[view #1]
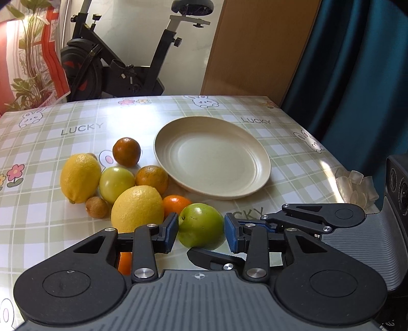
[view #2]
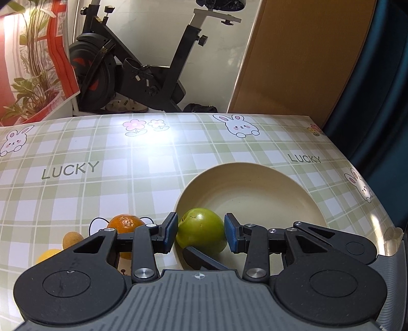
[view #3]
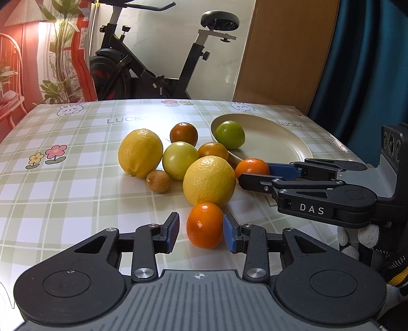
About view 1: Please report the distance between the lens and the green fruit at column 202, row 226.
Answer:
5.5in
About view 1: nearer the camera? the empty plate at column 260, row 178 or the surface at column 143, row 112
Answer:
The empty plate at column 260, row 178
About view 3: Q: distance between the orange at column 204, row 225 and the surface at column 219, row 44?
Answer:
51.3in
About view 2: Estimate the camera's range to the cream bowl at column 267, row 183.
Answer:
9.8in
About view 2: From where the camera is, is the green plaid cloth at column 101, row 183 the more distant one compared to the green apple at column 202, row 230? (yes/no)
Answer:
Yes
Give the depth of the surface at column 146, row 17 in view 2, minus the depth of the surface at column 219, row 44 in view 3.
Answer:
-9.2in
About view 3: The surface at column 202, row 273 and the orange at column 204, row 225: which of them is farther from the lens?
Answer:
The orange at column 204, row 225
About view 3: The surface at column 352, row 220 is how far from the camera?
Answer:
4.0in
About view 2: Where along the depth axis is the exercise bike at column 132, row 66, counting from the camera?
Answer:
24.9in
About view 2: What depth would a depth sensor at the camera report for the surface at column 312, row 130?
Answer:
17.1in
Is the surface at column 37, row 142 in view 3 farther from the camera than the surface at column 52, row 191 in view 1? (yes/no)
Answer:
Yes
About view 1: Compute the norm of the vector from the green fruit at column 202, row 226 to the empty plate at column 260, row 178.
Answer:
7.1in
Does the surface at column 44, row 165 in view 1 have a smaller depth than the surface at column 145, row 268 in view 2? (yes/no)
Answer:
No
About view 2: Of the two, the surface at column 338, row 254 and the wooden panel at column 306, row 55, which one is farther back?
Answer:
The wooden panel at column 306, row 55
